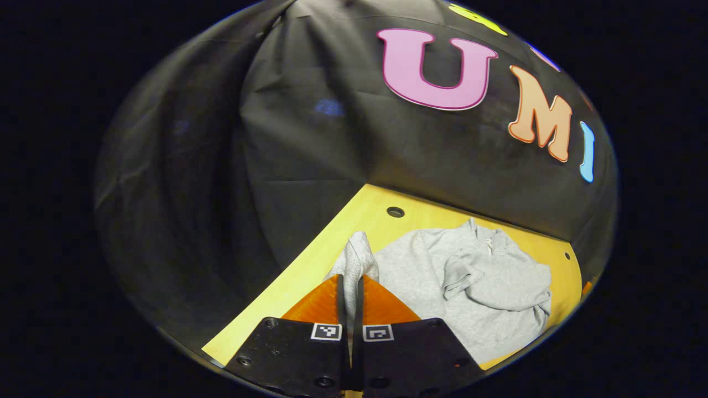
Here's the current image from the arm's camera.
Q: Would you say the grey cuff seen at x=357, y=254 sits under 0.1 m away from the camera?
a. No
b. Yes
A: a. No
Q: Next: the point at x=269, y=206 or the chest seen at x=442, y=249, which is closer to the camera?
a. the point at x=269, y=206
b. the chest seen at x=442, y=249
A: b. the chest seen at x=442, y=249
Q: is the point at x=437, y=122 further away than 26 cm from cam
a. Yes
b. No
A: a. Yes
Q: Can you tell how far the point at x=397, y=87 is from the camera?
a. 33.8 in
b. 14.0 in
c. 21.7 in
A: b. 14.0 in
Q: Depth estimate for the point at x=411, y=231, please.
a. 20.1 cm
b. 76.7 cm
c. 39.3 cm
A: c. 39.3 cm
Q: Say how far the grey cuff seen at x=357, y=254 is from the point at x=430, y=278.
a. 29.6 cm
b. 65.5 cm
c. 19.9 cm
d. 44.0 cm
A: c. 19.9 cm
